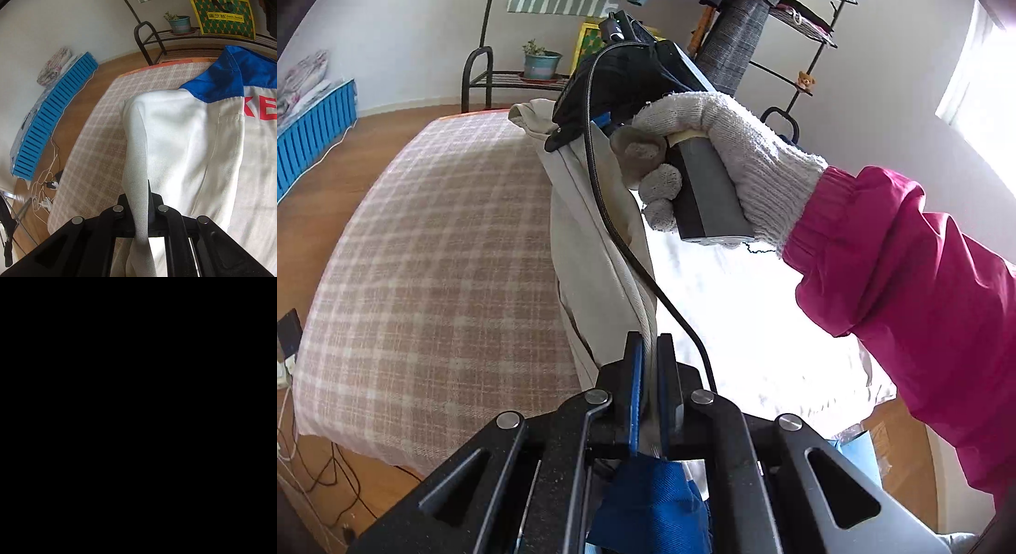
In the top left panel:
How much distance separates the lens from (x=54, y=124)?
1.251 metres

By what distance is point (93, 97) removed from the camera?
1083 mm

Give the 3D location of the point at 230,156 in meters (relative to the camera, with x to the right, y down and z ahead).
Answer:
(0.117, 0.021, 0.136)

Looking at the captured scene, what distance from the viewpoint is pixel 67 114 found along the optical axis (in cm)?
121.3

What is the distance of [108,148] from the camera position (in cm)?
28.3

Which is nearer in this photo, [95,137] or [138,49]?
[95,137]

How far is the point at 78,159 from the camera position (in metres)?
0.328

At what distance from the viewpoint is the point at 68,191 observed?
29.3 centimetres

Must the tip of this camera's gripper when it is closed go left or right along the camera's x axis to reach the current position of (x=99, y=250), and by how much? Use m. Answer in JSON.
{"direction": "left", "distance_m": 0.018}

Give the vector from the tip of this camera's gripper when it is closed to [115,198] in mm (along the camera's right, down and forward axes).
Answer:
(-41, 59, 83)

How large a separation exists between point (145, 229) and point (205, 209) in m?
0.100

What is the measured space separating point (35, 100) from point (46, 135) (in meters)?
0.981

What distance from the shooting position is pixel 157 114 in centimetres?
19.6

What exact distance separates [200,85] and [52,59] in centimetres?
190.3

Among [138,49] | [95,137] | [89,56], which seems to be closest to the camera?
[95,137]

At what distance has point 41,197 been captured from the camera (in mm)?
807

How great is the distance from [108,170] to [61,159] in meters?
0.840

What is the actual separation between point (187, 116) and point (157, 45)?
3.909 ft

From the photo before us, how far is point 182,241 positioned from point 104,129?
306 millimetres

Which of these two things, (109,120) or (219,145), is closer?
(219,145)

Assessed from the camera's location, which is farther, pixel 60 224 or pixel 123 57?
pixel 123 57

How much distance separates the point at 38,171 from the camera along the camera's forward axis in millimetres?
1033

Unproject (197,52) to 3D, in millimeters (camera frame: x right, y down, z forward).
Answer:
(435, -645, 745)

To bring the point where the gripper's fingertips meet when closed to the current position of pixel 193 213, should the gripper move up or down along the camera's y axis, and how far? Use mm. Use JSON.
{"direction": "down", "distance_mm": 46}

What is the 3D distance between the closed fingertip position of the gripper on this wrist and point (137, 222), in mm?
57

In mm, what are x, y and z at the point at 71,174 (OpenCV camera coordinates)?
(-185, 96, 317)

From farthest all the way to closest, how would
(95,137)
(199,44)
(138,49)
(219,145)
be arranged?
1. (138,49)
2. (199,44)
3. (95,137)
4. (219,145)
